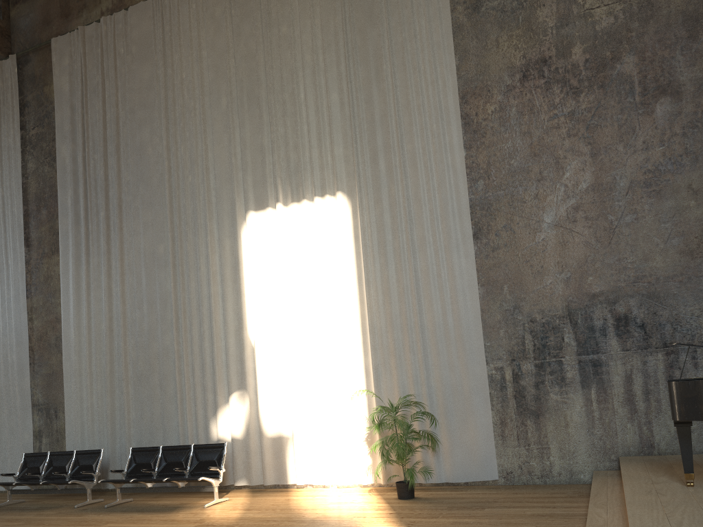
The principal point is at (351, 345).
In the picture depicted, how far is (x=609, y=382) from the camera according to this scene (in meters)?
7.70

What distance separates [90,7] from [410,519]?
11238mm

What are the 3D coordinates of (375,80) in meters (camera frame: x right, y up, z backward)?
(0.36, 3.93, -8.97)

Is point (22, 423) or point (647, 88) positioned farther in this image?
point (22, 423)

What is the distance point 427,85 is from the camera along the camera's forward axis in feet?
28.4

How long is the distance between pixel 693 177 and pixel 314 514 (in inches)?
244

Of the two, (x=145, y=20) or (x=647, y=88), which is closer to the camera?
(x=647, y=88)

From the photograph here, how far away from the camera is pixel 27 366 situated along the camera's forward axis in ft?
38.0

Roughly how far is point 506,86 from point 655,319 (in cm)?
376

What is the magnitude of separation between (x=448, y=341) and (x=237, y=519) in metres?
3.64

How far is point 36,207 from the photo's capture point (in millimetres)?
11876

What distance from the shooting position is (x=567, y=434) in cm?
787

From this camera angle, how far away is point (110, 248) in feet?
35.8

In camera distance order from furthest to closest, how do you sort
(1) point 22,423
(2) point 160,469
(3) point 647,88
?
(1) point 22,423
(2) point 160,469
(3) point 647,88

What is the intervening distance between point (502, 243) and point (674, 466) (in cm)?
354

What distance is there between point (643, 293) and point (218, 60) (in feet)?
25.0

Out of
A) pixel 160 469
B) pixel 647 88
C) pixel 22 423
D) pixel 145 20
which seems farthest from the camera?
pixel 22 423

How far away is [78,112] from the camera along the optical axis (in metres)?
11.3

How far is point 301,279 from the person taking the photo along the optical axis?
9319 millimetres

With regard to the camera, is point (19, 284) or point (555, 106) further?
point (19, 284)

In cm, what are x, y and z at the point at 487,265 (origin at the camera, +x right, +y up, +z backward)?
(189, 111, -837)

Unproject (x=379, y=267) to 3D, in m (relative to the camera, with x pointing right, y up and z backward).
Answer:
(0.42, 1.14, -8.84)

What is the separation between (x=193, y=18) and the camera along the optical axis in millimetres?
10361
